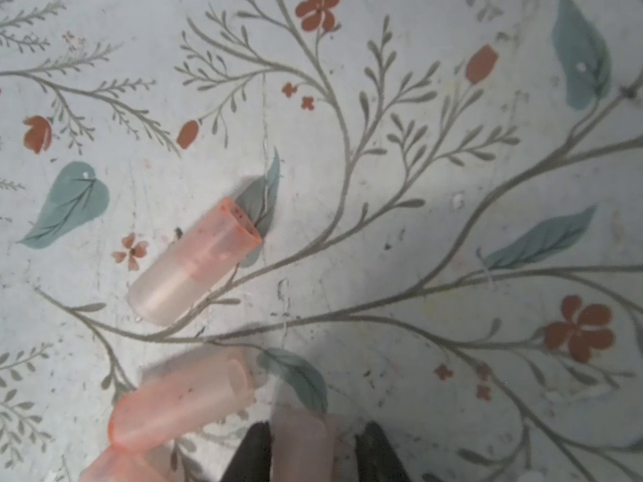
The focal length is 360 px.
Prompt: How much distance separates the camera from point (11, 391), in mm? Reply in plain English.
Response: Measured from the camera, point (11, 391) is 112 millimeters away.

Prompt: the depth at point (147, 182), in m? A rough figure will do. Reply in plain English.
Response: Relative to the camera, point (147, 182) sits at a depth of 0.11 meters.

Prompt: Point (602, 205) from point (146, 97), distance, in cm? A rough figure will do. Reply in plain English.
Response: The actual distance between point (602, 205) and point (146, 97) is close to 13 centimeters.

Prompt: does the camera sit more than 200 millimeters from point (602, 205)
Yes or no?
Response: no

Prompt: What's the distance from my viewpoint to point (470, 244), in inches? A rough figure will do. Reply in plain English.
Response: The z-distance from the camera to point (470, 244) is 4 inches.

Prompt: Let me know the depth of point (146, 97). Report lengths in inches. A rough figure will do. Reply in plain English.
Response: The camera is separated from point (146, 97) by 4 inches.

